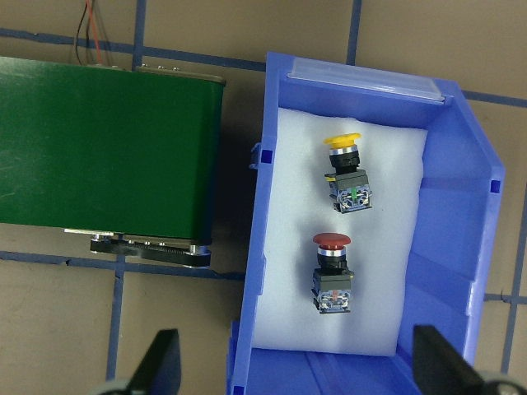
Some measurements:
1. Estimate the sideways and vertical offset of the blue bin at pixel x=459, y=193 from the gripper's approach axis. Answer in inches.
Go 6.6 inches to the right and 1.5 inches up.
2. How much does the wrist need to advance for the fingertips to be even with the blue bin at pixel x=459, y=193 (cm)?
Roughly 20.3 centimetres.
